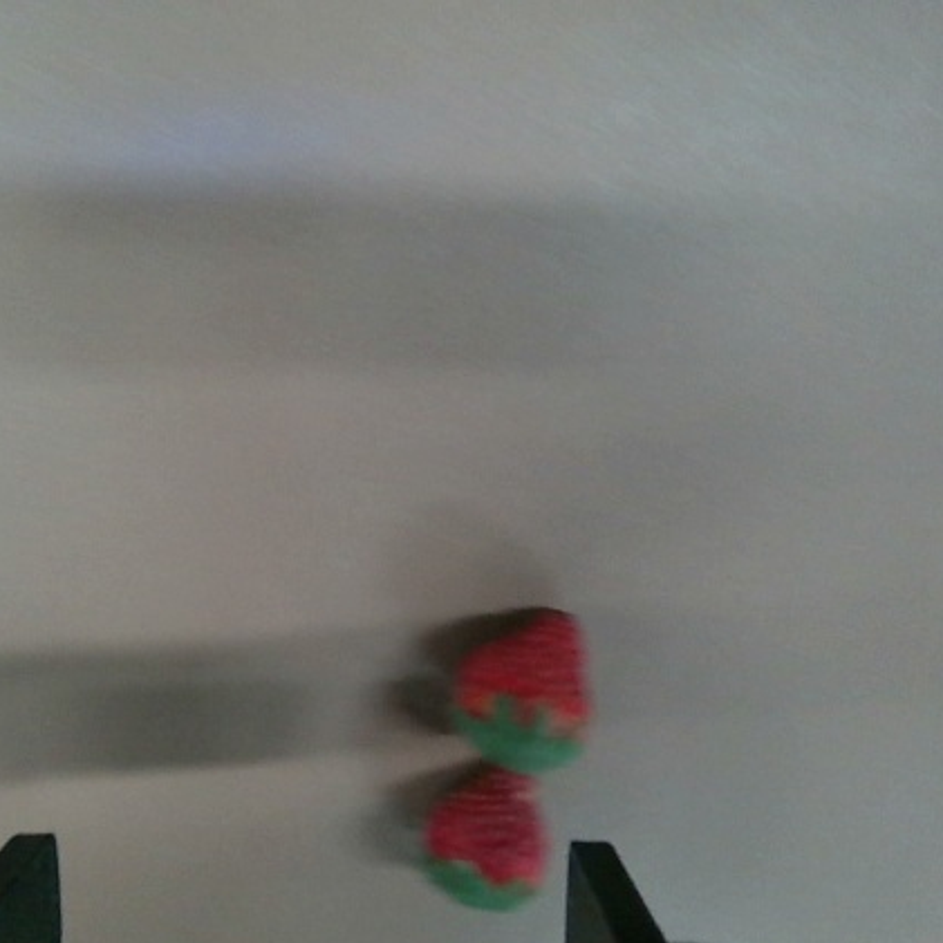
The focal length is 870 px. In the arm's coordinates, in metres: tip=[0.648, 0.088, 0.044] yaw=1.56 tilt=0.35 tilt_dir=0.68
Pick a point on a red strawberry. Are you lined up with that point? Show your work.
Red strawberry: at (487, 838)
Spot straight below the gripper: (285, 714)
Error right in the image ≈ 0.043 m
Error up in the image ≈ -0.025 m
Image right, in the arm's axes = (cos(yaw), sin(yaw)) = (cos(1.56), sin(1.56)) = (0.011, 1.000)
Image up, in the arm's axes = (-sin(yaw), cos(yaw)) = (-1.000, 0.011)
Move = error right × image right + error up × image up = 0.043 × (0.011, 1.000) + (-0.025) × (-1.000, 0.011) = (0.025, 0.043) m
Goal = tip + move = (0.648, 0.088) + (0.025, 0.043) = (0.673, 0.131) m
Distance to move = √(0.025² + 0.043²) = 0.050 m
Lined up (within 0.02 m)? 0.050 ≥ 0.02, so no
